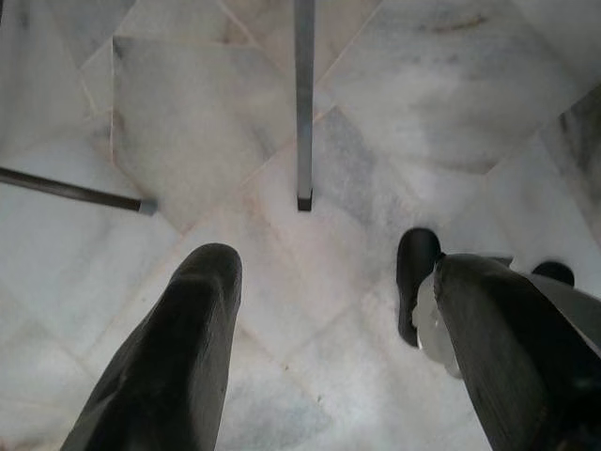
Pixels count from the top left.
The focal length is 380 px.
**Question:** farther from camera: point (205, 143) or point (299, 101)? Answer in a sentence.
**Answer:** Measured from the camera, the farther of point (205, 143) and point (299, 101) is point (205, 143).

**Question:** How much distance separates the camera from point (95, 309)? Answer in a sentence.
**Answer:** Point (95, 309) is at a depth of 66.8 centimeters.

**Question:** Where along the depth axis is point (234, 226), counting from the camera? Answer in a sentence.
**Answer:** Point (234, 226) appears at a camera distance of 64.8 centimeters.

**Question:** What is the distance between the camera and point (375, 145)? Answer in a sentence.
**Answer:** Looking through the camera, point (375, 145) is about 63.1 centimeters away.

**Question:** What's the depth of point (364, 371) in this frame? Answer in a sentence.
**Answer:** Seen from the camera, point (364, 371) lies at a depth of 65.0 centimeters.

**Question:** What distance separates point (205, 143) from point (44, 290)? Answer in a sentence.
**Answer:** As the crow flies, point (205, 143) to point (44, 290) is 38.6 centimeters.

